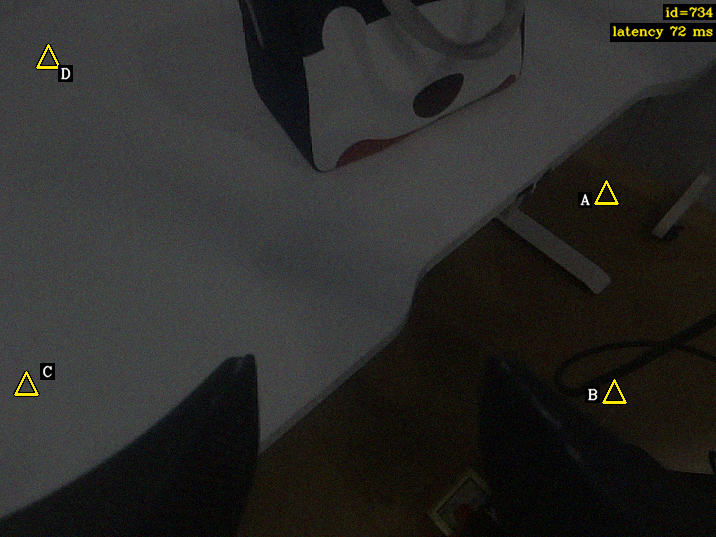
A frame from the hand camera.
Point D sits 47.2 centimeters from the camera.
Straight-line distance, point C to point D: 30.3 centimeters.
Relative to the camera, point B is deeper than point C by 67.0 centimeters.
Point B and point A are 47.7 centimeters apart.
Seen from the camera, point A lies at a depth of 124.4 centimeters.
